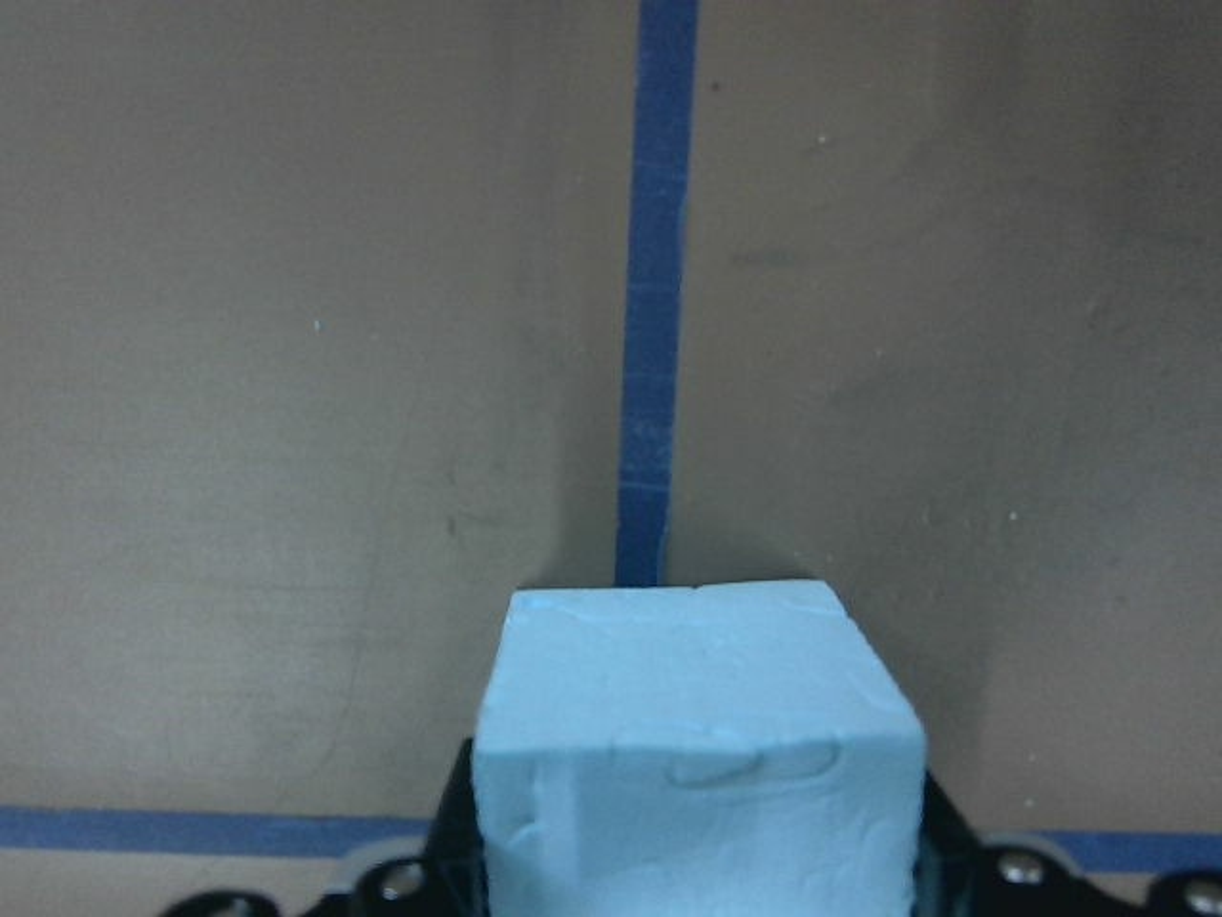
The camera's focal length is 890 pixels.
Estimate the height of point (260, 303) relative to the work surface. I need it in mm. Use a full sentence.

Relative to the work surface, the height of point (260, 303) is 0 mm.

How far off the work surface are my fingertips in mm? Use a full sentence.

The tool tip's height over the work surface is 16 mm.

